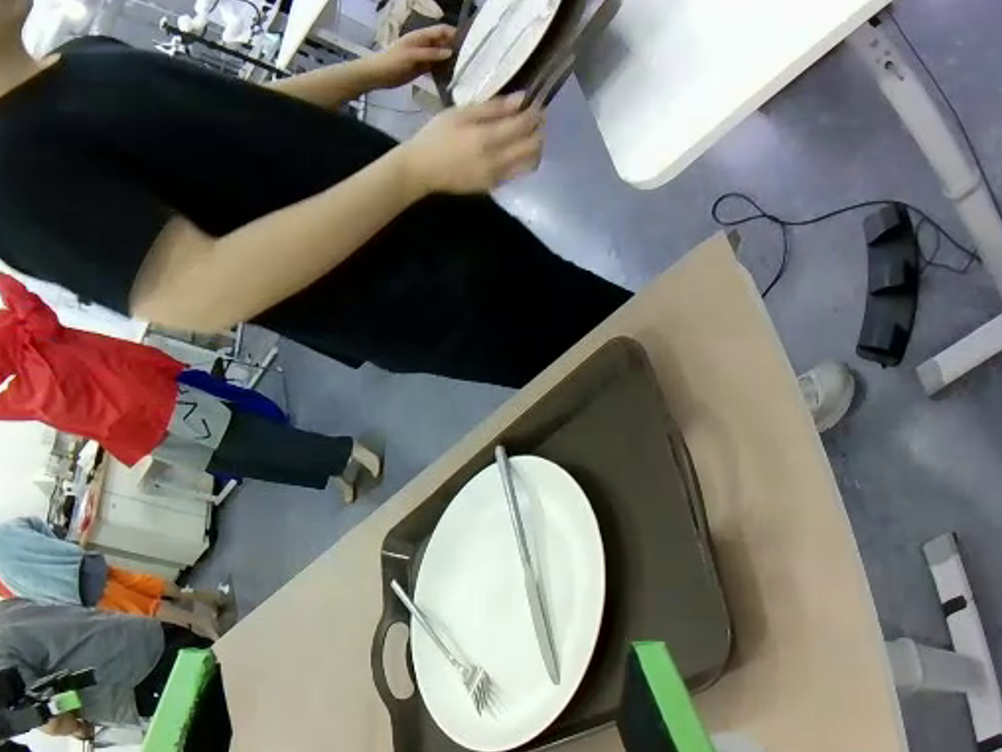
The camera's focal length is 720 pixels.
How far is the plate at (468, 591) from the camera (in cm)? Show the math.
Actual size ≈ 25.4 cm
Edges: (494, 750), (523, 456)
Size in pixels = √((523 − 494)² + (750 − 456)²) = 295 px
Depth = focal length × actual size ÷ size in pixels = 720 × 25.4 ÷ 295 = 62.0 cm
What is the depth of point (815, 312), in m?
1.364
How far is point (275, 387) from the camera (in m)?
4.169
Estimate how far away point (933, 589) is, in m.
1.024
